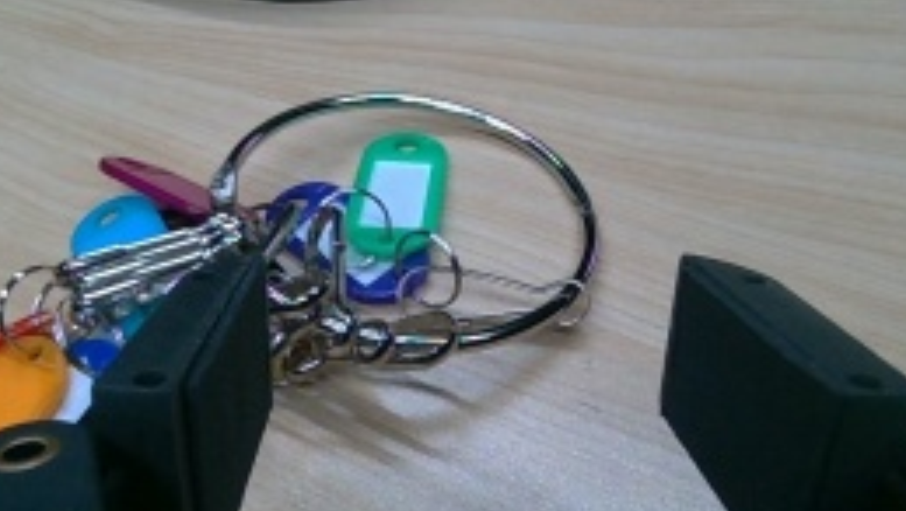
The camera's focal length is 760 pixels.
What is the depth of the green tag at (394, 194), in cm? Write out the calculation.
True size ≈ 1.9 cm
Opposite edges: (364, 190), (440, 201)
Size in pixels = √((440 - 364)² + (201 - 190)²) = 77 px
Depth = focal length × true size / size in pixels = 760 × 1.9 / 77 = 18.8 cm
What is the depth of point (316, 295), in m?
0.138
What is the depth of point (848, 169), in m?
0.179
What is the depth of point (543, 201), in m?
0.182
